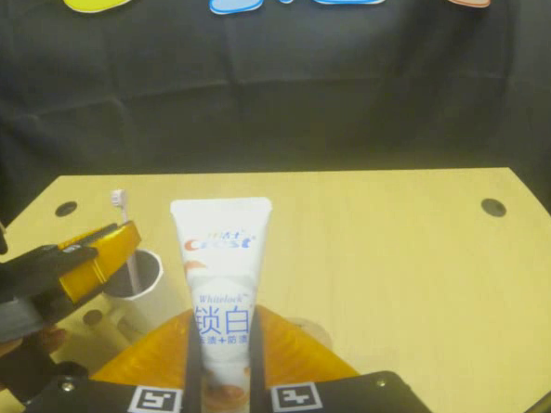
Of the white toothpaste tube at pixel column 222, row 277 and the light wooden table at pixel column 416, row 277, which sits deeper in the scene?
The light wooden table.

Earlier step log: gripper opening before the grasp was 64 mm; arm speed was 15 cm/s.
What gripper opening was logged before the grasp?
64 mm

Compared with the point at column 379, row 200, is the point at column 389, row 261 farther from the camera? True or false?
False.

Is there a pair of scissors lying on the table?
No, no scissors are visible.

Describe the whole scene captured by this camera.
A gripper with orange-yellow fingers holds a white Crest tube upright over a light wooden table. To the left, a second gripper is beside a white cup with a toothbrush in it. A dark cloth hangs behind the table, with parts of colourful shapes at the top edge.

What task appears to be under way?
Putting toothbrushing items into a cup

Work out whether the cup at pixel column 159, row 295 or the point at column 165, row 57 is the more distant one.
The point at column 165, row 57.

